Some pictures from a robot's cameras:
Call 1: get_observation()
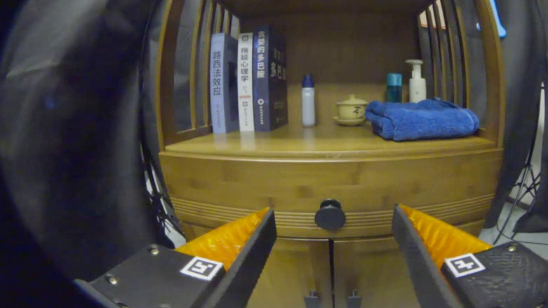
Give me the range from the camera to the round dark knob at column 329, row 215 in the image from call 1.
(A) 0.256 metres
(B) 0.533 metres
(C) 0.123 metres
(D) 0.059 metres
A
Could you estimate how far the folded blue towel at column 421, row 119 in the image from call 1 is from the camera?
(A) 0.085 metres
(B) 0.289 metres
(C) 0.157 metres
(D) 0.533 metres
B
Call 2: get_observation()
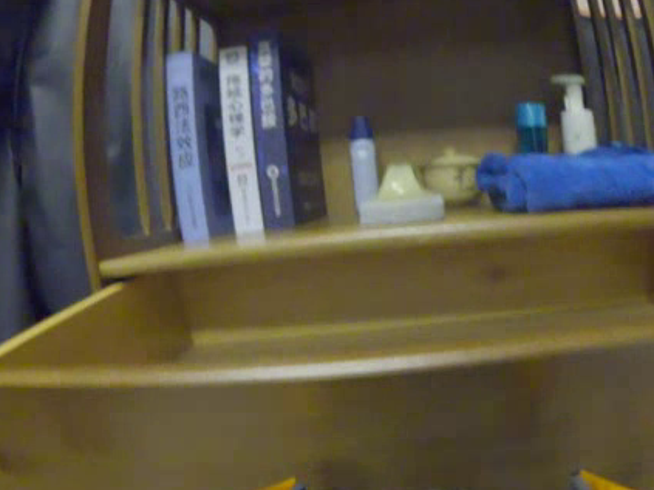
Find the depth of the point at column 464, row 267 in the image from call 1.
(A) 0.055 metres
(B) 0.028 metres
A
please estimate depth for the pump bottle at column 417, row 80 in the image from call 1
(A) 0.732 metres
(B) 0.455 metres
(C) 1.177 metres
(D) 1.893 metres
B
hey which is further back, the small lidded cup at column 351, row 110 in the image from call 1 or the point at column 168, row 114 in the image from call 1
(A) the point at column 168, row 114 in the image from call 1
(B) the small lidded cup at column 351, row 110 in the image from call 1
B
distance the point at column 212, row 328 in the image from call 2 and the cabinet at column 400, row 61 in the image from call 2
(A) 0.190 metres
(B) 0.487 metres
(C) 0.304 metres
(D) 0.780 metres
B
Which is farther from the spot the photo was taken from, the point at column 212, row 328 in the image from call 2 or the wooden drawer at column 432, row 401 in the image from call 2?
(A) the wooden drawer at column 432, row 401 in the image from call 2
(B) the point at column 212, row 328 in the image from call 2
B
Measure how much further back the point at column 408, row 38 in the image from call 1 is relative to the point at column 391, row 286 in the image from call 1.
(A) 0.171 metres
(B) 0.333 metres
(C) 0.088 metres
A
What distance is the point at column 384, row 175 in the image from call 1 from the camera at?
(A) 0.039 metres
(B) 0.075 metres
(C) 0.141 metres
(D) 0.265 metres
D
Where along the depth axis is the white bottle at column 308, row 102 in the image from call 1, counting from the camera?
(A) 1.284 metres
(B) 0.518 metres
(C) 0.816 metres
B
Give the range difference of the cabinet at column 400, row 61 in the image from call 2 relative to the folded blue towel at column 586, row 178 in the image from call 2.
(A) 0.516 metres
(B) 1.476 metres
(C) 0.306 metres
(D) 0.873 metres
C
